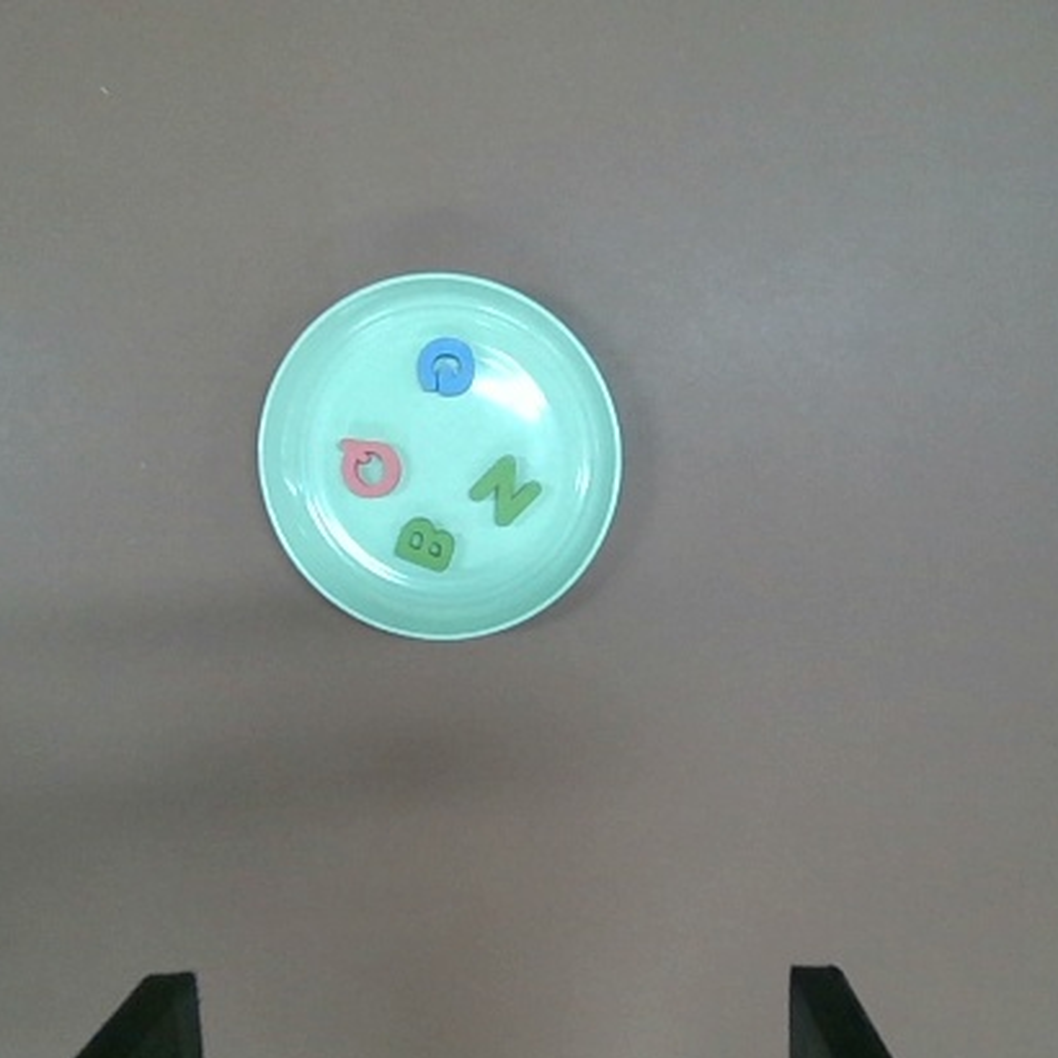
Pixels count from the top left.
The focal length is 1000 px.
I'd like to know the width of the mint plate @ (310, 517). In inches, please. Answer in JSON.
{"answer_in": 7.8}

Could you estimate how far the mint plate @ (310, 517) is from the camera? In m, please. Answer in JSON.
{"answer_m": 0.563}

